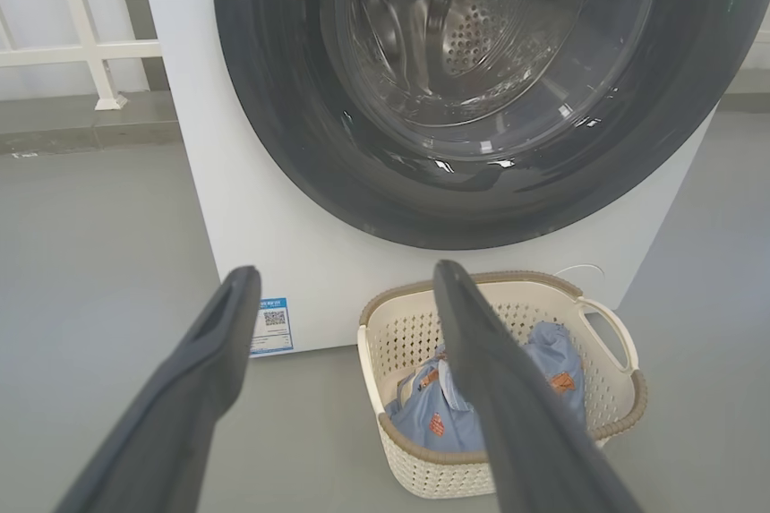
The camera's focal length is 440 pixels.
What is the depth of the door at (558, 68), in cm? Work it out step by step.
Real span ≈ 45.2 cm
Edge pixels: (227, 68), (739, 68)
Span in pixels = 739 − 227 = 512 px
Distance from the camera = focal length × real span ÷ span in pixels = 440 × 45.2 ÷ 512 = 38.8 cm
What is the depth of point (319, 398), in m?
0.556
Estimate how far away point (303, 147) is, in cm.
39.9
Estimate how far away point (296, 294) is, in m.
0.527
